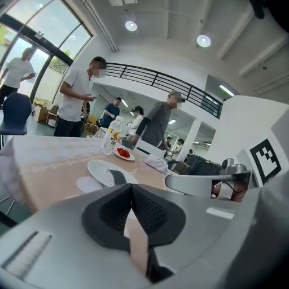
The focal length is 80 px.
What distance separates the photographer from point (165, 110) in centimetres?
111.7

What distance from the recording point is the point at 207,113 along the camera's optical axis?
2.983 meters

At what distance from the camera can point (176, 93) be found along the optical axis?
1092mm

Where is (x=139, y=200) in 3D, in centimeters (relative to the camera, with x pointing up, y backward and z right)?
(-6.2, -8.5, -0.4)

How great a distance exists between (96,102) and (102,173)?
533.7 centimetres

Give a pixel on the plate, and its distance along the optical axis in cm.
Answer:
(98,169), 23.0 cm

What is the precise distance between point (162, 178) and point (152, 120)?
2.742ft

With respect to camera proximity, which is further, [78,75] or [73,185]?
[78,75]

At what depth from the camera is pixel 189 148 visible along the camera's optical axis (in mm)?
3086

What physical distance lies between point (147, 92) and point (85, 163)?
139.87 inches

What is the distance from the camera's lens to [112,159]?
0.373 meters

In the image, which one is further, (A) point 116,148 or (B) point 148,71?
(B) point 148,71

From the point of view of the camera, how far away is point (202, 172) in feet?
6.178

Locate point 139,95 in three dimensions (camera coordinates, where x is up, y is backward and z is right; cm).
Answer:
(205.1, -323.8, -17.7)

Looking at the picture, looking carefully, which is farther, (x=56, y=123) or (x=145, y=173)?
(x=56, y=123)

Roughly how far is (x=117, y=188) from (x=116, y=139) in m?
0.319

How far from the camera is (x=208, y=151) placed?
2.967 m

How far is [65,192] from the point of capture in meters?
0.111
